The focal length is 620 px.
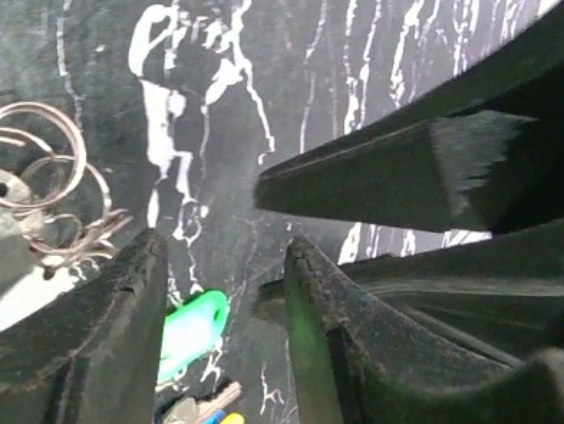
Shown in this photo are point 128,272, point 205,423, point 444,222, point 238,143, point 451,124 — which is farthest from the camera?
point 205,423

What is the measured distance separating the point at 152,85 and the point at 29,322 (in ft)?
0.323

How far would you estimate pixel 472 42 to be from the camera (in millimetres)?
433

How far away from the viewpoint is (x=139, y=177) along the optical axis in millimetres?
179

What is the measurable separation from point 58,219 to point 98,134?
0.080 ft

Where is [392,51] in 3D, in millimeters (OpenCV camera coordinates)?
(56, -82, 316)

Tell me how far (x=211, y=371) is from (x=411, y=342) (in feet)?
0.582

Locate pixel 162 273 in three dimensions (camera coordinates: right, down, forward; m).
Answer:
(-0.027, 0.014, 0.142)

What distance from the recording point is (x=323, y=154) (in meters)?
0.177

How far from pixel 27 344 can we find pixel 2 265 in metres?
0.074

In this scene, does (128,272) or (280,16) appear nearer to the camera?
(128,272)

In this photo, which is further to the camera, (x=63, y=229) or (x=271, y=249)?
(x=271, y=249)

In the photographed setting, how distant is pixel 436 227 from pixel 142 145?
95mm

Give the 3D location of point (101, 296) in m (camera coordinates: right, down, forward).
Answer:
(-0.029, 0.014, 0.099)

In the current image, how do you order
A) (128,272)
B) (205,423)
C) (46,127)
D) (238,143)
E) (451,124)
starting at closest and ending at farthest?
(128,272) → (46,127) → (451,124) → (238,143) → (205,423)

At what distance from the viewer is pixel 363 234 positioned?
35.5 centimetres

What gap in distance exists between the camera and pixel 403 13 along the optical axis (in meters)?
0.315

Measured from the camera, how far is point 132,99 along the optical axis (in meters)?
0.167

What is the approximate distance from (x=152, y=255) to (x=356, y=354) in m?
0.061

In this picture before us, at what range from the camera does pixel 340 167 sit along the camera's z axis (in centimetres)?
17.8

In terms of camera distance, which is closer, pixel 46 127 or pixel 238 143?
pixel 46 127

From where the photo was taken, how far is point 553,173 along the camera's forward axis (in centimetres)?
18.2

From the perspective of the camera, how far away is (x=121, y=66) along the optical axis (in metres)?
0.160
